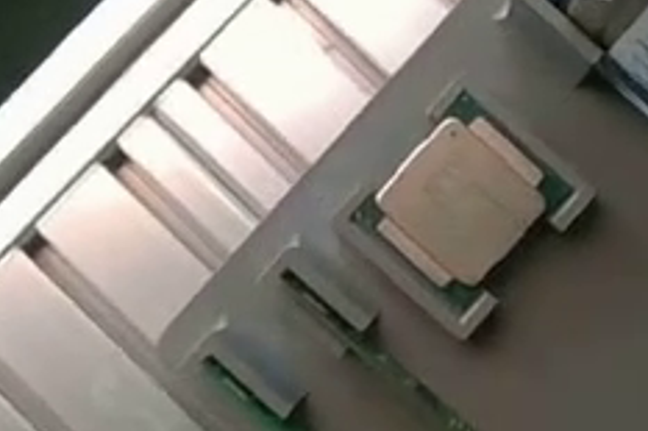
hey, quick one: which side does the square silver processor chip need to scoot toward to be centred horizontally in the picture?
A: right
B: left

B: left

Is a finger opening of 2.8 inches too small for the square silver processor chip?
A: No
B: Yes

A: No

